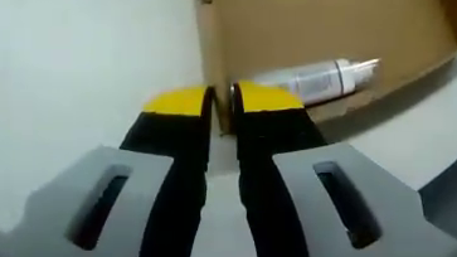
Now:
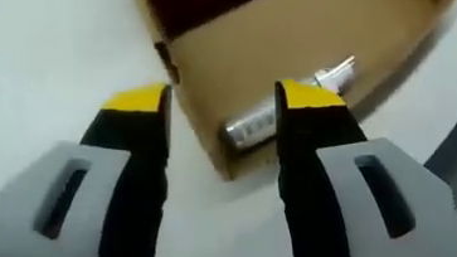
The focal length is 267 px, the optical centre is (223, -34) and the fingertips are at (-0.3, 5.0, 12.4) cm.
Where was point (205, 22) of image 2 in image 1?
out of view
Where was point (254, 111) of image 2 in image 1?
[270, 77]
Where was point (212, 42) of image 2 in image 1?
out of view
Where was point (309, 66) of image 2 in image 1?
[332, 53]
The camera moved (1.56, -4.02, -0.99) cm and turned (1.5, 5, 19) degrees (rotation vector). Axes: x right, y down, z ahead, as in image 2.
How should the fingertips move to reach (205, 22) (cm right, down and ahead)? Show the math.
Same point in image 1: out of view, so can't triangulate
Depth by eye: about 24.8 cm
Right of the camera = (x - centre x) * depth / focal length = (205 - 223) * 24.8 / 267 = -1.7 cm
Down from the camera = (y - centre y) * depth / focal length = (22 - (-34)) * 24.8 / 267 = 5.2 cm
Offset = (right, down, depth) - fingertips = (-1.7, 5.2, 24.8) - (-0.3, 5.0, 12.4) = (-1.4, 0.2, 12.4) cm
Would the fingertips close on that exact spot? no
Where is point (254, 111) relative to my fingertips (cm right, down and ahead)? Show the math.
Same point in image 1: (270, 77)
Lens distortion: too large to triangulate
Depth by eye: about 17.6 cm
Right of the camera: about 2.3 cm
Down from the camera: about 10.8 cm
Offset = (right, down, depth) - fingertips = (2.3, 10.8, 17.6) - (-0.3, 5.0, 12.4) = (2.6, 5.8, 5.2) cm
Would the fingertips close on that exact spot? no
